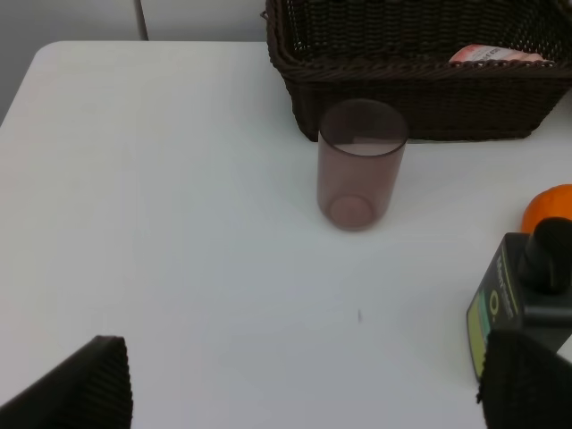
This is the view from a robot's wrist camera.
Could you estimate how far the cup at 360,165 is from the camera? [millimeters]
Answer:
It's 400 mm away.
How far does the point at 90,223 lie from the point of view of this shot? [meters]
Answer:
About 0.472 m.
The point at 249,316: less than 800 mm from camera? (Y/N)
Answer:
Y
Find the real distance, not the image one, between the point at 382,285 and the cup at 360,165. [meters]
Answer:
Looks like 0.103 m.
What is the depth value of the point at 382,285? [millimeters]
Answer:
The point at 382,285 sits about 437 mm away.
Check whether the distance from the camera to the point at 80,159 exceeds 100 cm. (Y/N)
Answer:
N
